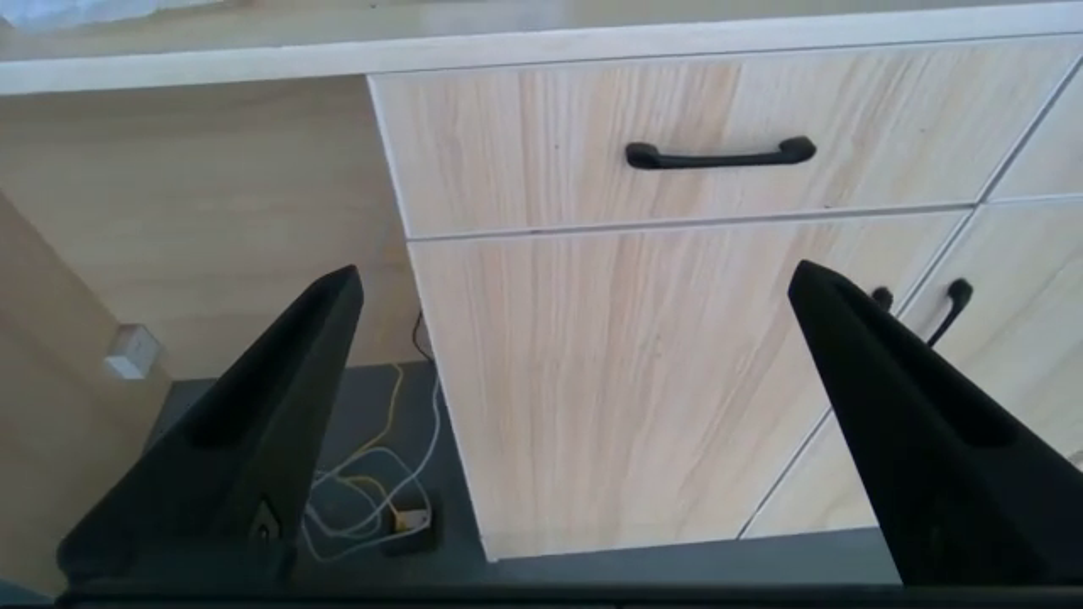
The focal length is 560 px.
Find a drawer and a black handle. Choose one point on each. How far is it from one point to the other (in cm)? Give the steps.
Drawer: pixel (505, 137), depth ≈ 33.8 cm
Black handle: pixel (796, 153), depth ≈ 36.1 cm
Offset in the image plane ≈ 18.8 cm
Depth offset = 36.1 − 33.8 = 2.3 cm
Total distance = √(offset in the image plane² + depth offset²) = √(18.8² + 2.3²) = 18.9 cm
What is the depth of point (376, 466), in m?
1.20
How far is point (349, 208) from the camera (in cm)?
100.5
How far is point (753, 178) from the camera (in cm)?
38.5
